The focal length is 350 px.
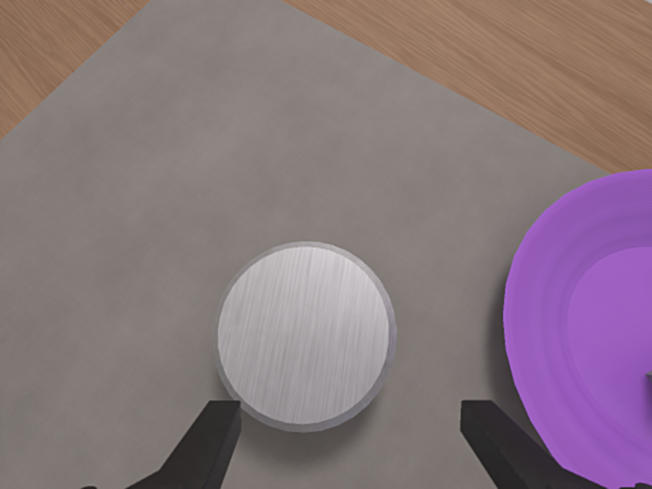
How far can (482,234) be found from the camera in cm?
20.1

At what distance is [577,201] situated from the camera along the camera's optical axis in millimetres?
184

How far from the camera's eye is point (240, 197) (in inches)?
8.46

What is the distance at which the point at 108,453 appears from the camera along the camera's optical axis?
17.8 centimetres

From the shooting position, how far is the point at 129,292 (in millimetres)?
201

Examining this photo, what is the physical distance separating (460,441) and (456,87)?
8.27 inches

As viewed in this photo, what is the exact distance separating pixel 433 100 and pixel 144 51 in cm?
20.7

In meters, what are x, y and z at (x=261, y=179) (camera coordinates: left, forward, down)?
(0.040, 0.218, -0.040)

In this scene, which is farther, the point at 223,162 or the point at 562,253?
the point at 223,162

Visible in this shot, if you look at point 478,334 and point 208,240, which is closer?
point 478,334

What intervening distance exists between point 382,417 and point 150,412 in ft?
0.40

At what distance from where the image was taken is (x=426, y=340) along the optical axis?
0.610ft

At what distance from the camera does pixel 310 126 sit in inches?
8.93

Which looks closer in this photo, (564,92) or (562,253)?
(562,253)

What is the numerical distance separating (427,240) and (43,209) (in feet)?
0.78

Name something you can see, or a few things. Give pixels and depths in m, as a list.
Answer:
- can [304,336]: 0.155 m

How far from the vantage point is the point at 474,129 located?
0.22 meters

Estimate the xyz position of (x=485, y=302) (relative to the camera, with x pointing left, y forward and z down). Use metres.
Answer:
(-0.087, 0.190, 0.031)
